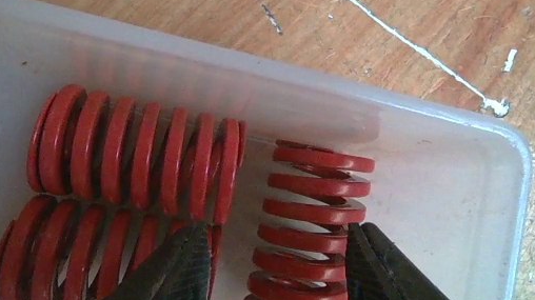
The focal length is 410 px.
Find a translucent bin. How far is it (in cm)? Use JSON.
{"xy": [451, 177], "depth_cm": 14.9}
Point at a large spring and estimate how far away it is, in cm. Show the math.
Pixel: (91, 145)
Edge pixels: (33, 133), (235, 177)
Size in pixels = sqrt((235 - 33)^2 + (177 - 133)^2) = 207 px
Real size ≈ 5.0 cm
Depth = focal length * real size / size in pixels = 410 * 5.0 / 207 = 9.9 cm
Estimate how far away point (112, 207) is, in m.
0.11
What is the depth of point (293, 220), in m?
0.12
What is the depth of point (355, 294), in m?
0.08
